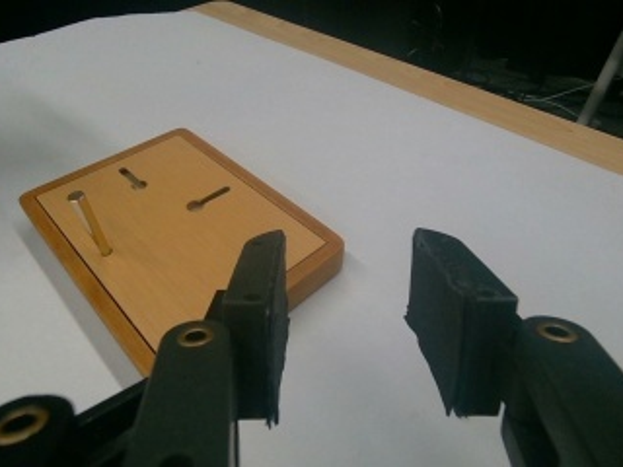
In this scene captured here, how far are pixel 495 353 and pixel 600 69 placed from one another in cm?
202.4

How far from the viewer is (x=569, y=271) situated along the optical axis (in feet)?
0.812

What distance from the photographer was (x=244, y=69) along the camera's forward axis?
0.439 metres

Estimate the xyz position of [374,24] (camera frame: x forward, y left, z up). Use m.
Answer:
(1.666, -0.250, 0.828)

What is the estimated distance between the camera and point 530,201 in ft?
0.956

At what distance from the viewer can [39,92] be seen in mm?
399

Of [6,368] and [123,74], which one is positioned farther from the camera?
[123,74]

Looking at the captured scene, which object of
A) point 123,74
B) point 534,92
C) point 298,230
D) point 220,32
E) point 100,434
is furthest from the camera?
point 534,92

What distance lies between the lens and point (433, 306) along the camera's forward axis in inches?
3.36

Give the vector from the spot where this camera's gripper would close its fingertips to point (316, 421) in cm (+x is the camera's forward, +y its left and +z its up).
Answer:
(7.4, 0.7, -7.7)

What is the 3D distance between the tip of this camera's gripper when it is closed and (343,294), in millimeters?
127

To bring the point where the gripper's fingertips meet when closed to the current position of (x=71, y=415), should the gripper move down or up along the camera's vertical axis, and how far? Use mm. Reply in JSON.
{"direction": "down", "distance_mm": 18}

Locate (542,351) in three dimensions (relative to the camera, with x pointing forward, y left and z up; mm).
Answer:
(63, -35, -18)

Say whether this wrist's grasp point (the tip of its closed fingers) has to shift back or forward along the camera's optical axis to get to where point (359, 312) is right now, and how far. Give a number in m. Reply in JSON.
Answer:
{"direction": "forward", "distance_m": 0.115}

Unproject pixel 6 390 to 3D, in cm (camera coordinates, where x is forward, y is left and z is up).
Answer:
(19.6, 14.2, -7.3)

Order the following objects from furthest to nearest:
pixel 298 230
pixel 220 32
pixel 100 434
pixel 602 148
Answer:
1. pixel 220 32
2. pixel 602 148
3. pixel 298 230
4. pixel 100 434

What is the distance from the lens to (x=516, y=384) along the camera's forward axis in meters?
0.068

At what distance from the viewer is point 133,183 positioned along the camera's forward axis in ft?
0.889

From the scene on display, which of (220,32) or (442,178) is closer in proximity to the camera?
(442,178)

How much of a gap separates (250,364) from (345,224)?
0.680 feet

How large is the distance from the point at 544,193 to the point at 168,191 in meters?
0.256

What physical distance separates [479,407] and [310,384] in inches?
5.20

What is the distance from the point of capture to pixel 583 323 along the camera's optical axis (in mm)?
223

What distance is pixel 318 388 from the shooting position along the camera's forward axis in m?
0.198

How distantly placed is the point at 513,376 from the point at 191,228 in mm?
202

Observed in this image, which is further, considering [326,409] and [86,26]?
[86,26]

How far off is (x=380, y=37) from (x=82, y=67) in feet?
4.948
